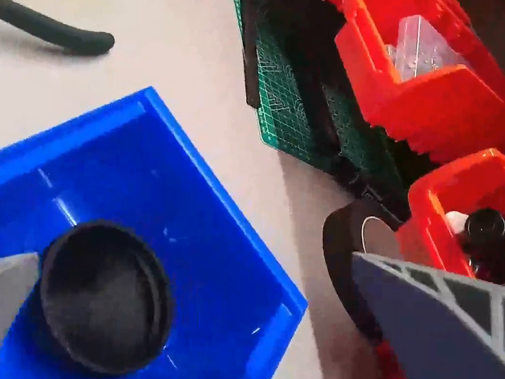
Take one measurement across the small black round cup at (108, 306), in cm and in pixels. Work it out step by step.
Actual span ≈ 5.6 cm
Edges: (76, 226), (134, 370)
Apparent span = sqrt((134 - 76)^2 + (370 - 226)^2) = 155 px
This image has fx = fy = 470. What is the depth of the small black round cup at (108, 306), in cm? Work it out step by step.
Depth = focal length * actual span / apparent span = 470 * 5.6 / 155 = 17.0 cm
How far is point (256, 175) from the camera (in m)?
0.338
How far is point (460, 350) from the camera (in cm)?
7.2
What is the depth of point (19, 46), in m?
0.250
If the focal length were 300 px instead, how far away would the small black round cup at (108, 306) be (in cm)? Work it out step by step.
Depth = focal length * actual span / apparent span = 300 * 5.6 / 155 = 10.8 cm
